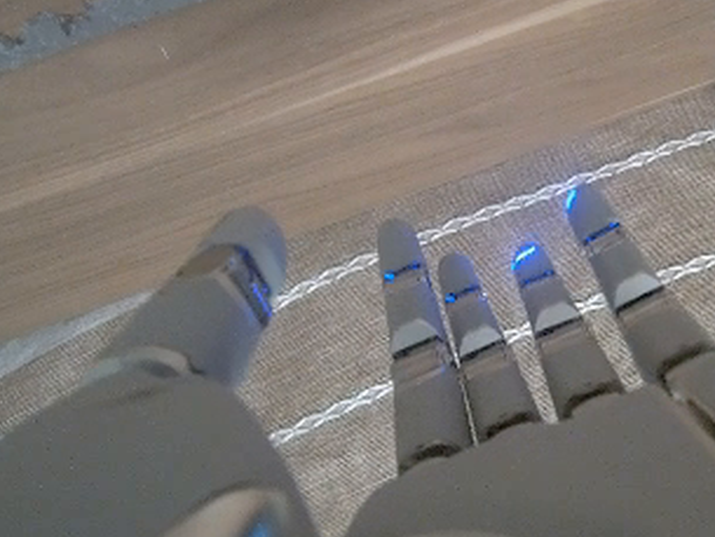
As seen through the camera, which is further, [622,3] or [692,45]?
[692,45]

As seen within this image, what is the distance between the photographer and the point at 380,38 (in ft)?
1.07

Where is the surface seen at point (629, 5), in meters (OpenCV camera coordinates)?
(0.190, -0.171, 0.341)

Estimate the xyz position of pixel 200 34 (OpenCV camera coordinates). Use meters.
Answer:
(-0.072, -0.107, 0.298)

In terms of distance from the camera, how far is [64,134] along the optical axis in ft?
1.12

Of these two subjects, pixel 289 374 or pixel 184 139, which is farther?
pixel 289 374

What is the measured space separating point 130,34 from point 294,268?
24.5 cm

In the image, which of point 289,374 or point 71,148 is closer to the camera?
point 71,148

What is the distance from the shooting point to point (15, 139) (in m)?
0.34

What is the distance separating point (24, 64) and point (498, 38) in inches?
9.89

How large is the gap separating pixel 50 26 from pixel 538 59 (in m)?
0.28

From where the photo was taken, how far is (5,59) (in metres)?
0.29

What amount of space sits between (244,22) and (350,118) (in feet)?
0.34

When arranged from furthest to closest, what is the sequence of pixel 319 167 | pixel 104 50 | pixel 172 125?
1. pixel 319 167
2. pixel 172 125
3. pixel 104 50

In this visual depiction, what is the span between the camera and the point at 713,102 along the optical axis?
451 millimetres

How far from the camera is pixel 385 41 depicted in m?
0.33

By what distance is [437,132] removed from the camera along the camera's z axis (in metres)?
0.42

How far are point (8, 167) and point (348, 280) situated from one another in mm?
230

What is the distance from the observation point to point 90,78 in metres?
0.31

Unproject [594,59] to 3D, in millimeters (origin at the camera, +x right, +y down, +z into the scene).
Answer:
(184, -151, 385)

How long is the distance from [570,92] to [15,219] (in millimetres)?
397

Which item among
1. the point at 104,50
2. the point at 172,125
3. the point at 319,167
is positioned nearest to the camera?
the point at 104,50

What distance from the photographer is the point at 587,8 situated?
336 millimetres
